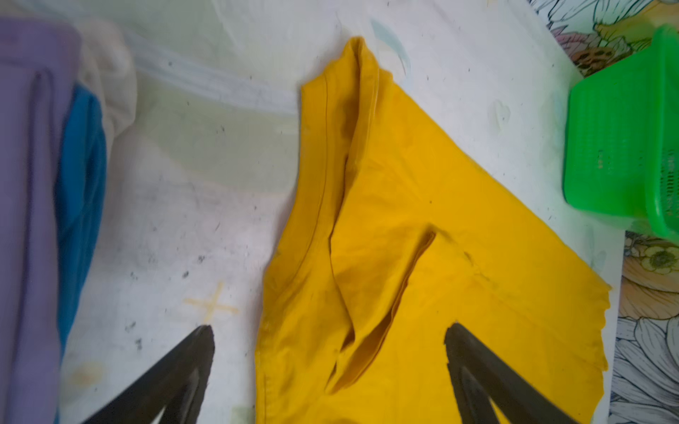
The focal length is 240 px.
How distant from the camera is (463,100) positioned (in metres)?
0.270

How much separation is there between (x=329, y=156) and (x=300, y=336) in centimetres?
12.0

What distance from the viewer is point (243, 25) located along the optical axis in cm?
16.2

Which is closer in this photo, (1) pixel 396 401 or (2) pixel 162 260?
(2) pixel 162 260

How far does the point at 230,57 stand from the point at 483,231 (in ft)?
0.982

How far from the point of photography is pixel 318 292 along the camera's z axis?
17.6cm

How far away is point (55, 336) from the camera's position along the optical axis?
9.6 cm

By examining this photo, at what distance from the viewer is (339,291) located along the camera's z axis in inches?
7.34

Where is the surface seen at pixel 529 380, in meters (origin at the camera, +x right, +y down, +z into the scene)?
(0.276, 0.229, 0.330)

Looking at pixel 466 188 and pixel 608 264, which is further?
pixel 608 264

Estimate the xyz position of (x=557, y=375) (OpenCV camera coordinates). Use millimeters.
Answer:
(353, 249, 370)

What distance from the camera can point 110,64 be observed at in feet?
0.367

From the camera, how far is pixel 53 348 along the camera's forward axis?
9.5 cm

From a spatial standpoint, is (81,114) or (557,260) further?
(557,260)

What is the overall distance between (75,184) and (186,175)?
53 millimetres

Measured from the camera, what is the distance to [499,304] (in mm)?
296

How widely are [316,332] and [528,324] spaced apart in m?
0.335
